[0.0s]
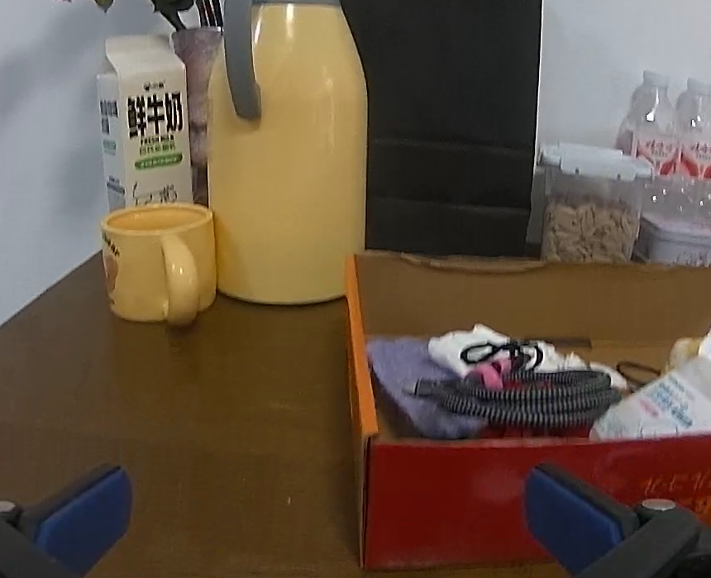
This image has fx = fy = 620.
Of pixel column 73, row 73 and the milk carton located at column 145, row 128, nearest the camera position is the milk carton located at column 145, row 128.
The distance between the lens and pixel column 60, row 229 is 800 mm.
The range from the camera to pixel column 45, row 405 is 361 mm.
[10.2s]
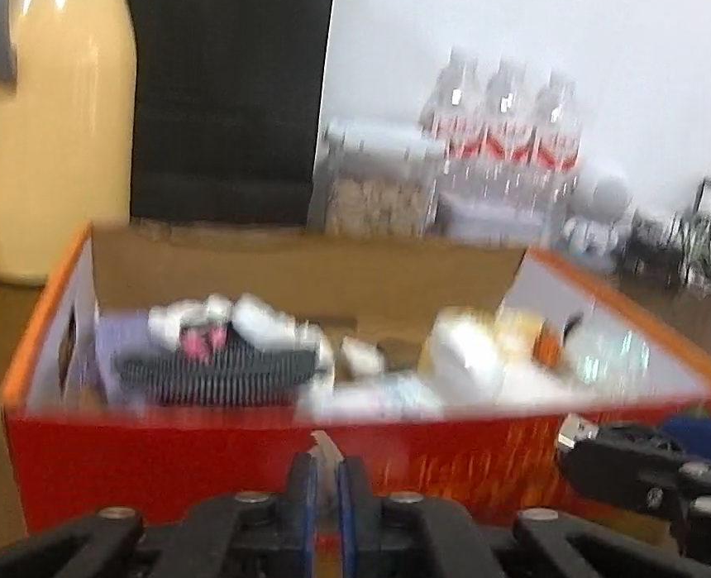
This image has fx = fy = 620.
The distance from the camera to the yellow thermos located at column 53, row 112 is 414 mm.
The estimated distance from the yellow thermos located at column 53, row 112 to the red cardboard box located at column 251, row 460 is 346 mm.
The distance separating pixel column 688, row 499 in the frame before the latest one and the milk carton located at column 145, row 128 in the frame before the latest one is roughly 540 mm.
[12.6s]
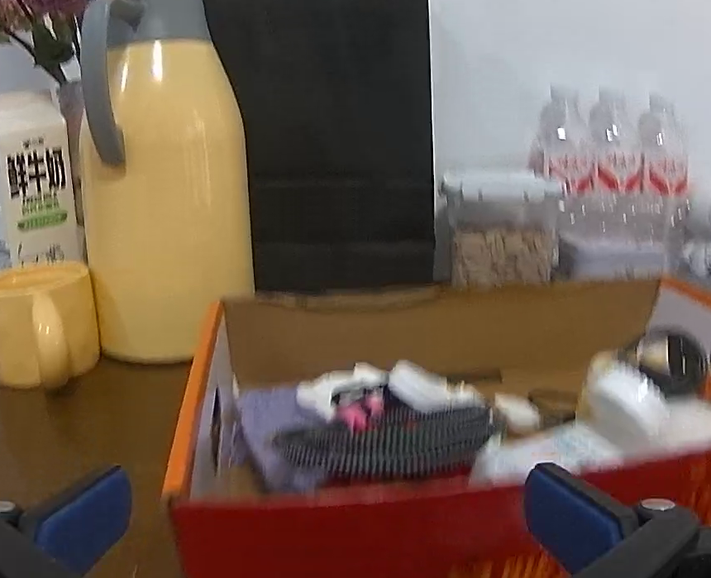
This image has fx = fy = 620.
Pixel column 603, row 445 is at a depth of 247 mm.
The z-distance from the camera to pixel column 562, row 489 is 122 mm.
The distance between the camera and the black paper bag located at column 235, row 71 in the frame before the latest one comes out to 559 mm.
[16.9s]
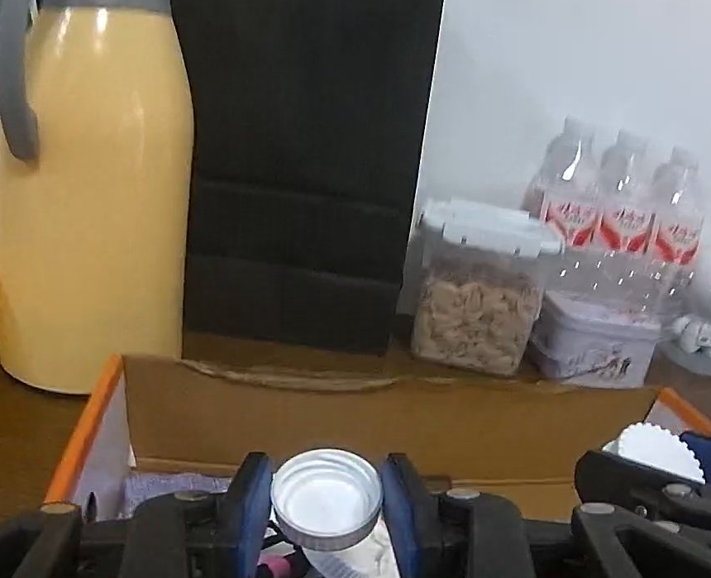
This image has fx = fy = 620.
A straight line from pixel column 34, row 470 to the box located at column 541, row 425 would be 295 mm long.
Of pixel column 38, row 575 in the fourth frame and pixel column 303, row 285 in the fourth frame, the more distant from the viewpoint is pixel column 303, row 285 in the fourth frame.
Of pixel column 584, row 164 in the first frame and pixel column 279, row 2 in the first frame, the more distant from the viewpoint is pixel column 584, row 164 in the first frame.
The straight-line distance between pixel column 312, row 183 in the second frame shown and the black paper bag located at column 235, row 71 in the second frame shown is 135 mm.
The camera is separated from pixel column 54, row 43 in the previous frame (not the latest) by 533 mm.
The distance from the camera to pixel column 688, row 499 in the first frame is 240 mm.
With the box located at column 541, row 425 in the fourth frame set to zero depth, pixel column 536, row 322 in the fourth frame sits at 210 mm.
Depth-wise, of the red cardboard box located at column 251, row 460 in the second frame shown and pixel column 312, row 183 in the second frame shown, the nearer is the red cardboard box located at column 251, row 460 in the second frame shown.
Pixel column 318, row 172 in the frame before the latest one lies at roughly 587 mm from the camera.
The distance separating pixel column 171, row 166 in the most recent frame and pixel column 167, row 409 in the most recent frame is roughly 164 mm.
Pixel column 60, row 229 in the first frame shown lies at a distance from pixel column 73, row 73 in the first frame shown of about 222 mm.
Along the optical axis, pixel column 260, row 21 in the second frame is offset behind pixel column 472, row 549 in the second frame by 461 mm.
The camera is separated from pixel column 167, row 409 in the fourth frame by 312 mm.
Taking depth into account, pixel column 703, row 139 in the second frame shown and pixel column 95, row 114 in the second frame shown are 784 mm apart.
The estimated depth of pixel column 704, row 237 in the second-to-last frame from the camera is 673 mm.
